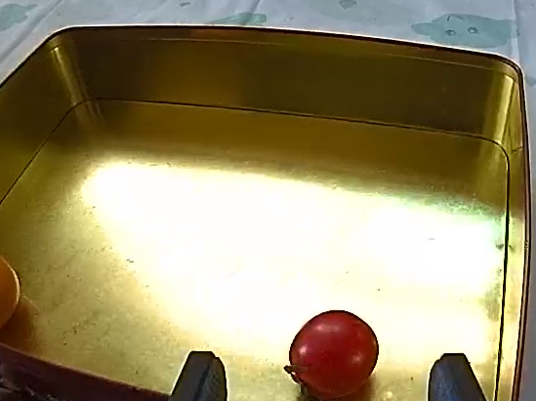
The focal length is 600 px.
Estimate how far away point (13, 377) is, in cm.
17.3
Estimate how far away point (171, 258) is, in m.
0.243
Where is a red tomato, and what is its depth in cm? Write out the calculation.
Position in the image: (331, 347)
Edges: (302, 387), (364, 322)
Span in the image = sqrt((364 - 302)**2 + (387 - 322)**2) = 90 px
Physical span ~ 2.9 cm
Distance from the camera = focal length * physical span / span in the image = 600 * 2.9 / 90 = 19.3 cm
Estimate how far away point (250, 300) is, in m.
0.228
